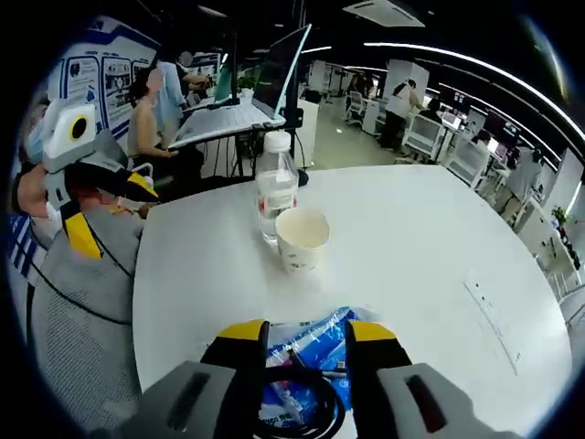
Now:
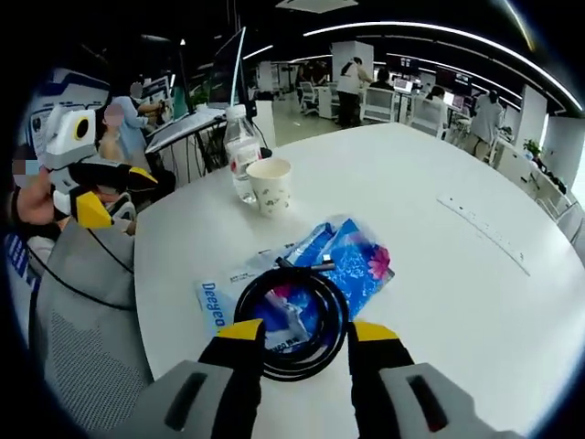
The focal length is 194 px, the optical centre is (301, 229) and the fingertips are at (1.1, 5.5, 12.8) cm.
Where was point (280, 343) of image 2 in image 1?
[273, 417]
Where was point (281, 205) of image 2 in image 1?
[305, 269]
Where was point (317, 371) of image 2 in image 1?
out of view
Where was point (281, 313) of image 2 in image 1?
[281, 397]
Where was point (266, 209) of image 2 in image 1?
[288, 267]
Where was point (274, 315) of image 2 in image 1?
[273, 394]
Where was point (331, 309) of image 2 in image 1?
[329, 407]
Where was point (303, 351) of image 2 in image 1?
[295, 429]
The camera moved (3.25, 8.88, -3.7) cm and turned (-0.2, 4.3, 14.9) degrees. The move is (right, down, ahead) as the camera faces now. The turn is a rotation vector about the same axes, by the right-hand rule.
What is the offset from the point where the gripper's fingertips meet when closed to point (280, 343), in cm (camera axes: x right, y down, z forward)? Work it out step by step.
In image 1: (273, 417)
Lens distortion: too large to triangulate
Depth by eye ≈ 17.1 cm
Right of the camera ≈ -2.2 cm
Down from the camera ≈ 11.5 cm
From the fingertips = (right, down, depth) − fingertips = (-2.2, 11.5, 17.1) − (1.1, 5.5, 12.8) = (-3.3, 6.0, 4.3) cm
Between the fingers? no
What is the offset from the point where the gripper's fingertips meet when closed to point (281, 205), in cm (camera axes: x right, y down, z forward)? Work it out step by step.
In image 1: (305, 269)
Lens distortion: small
Without the rotation = (305, 269) rotated by (0.2, -4.3, -14.9) degrees = (301, 268)
Parallax in y = 268 − 205 = 63 px
Pixels from centre = 268 − 229 = 39 px
Depth = (focal length × move down − pixels from centre × move ahead) ÷ parallax = (194 × 8.88 − 39 × (-3.7)) ÷ 63 = (1722.72 − (-144.3)) ÷ 63 = 1867.02 ÷ 63 = 29.6 cm
Right of the camera ≈ -3.1 cm
Down from the camera ≈ -3.8 cm
From the fingertips = (right, down, depth) − fingertips = (-3.1, -3.8, 29.6) − (1.1, 5.5, 12.8) = (-4.2, -9.3, 16.8) cm
Between the fingers? no
